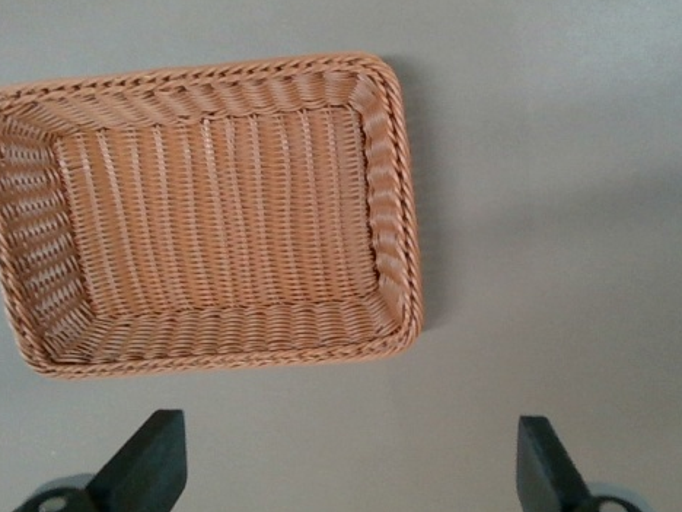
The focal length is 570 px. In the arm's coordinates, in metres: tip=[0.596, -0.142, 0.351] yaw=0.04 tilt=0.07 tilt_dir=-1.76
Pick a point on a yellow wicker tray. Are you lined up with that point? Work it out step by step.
Yellow wicker tray: at (206, 218)
Going straight down, the gripper lands at: (382, 246)
Error right in the picture: about -0.158 m
Error up in the picture: about 0.024 m
Picture right, in the arm's axes = (cos(yaw), sin(yaw)) = (cos(0.04), sin(0.04)) = (0.999, 0.040)
Picture up, in the arm's axes = (-sin(yaw), cos(yaw)) = (-0.040, 0.999)
Move = error right * picture right + error up * picture up = -0.158 * (0.999, 0.040) + 0.024 * (-0.040, 0.999) = (-0.159, 0.018) m
Goal = tip + move = (0.596, -0.142) + (-0.159, 0.018) = (0.437, -0.124) m
Distance to move = sqrt((-0.159)^2 + 0.018^2) = 0.160 m
Lined up (within 0.02 m)? 0.160 >= 0.02, so no
